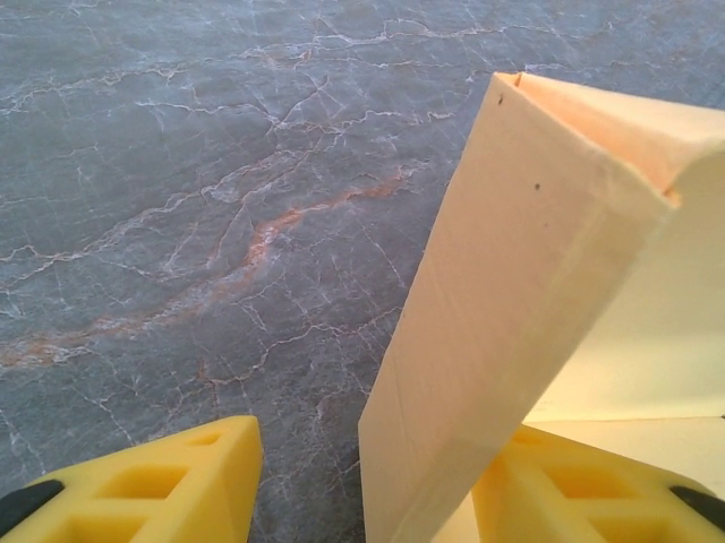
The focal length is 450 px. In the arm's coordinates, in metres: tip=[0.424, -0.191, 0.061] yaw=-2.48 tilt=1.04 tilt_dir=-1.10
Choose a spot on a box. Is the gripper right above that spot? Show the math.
Box: at (532, 260)
Going straight down, the gripper lands at: (315, 469)
Error right in the image ≈ 0.007 m
Error up in the image ≈ 0.012 m
Image right, in the arm's axes = (cos(yaw), sin(yaw)) = (cos(-2.48), sin(-2.48)) = (-0.789, -0.614)
Image up, in the arm's axes = (-sin(yaw), cos(yaw)) = (0.614, -0.789)
Move = error right × image right + error up × image up = 0.007 × (-0.789, -0.614) + 0.012 × (0.614, -0.789) = (0.002, -0.014) m
Target = tip + move = (0.424, -0.191) + (0.002, -0.014) = (0.426, -0.205) m
Length of the move = √(0.002² + (-0.014)²) = 0.014 m
Lined up (within 0.02 m)? 0.014 < 0.02, so yes
